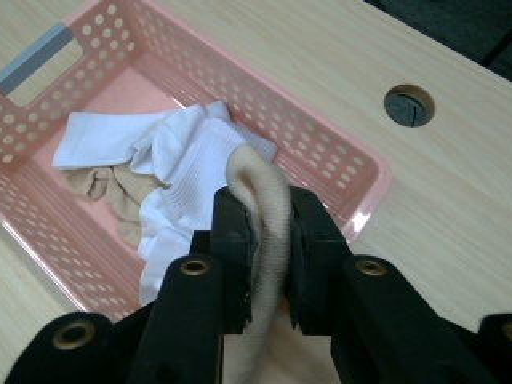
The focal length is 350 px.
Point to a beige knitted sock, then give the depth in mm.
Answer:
(269, 208), 93 mm

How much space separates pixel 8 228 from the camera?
22.9 centimetres

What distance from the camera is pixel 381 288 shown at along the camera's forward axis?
6.6cm

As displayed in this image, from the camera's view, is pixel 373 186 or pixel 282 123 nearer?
pixel 373 186

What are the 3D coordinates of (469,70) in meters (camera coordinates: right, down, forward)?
(0.217, -0.123, 0.368)

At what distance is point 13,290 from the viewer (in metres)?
0.29

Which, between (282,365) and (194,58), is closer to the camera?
(282,365)

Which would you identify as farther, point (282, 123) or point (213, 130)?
point (213, 130)

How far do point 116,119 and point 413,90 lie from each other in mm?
304

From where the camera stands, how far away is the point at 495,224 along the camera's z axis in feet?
1.04

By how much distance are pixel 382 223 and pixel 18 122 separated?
1.113 ft

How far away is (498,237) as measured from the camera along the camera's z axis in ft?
1.03

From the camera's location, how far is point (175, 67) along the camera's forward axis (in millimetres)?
353

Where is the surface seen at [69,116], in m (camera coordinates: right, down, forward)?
(-0.188, -0.077, 0.337)

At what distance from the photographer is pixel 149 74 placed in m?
0.36

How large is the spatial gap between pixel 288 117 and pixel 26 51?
0.738 feet

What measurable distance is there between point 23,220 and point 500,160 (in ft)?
1.36

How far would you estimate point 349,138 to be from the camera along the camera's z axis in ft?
0.82
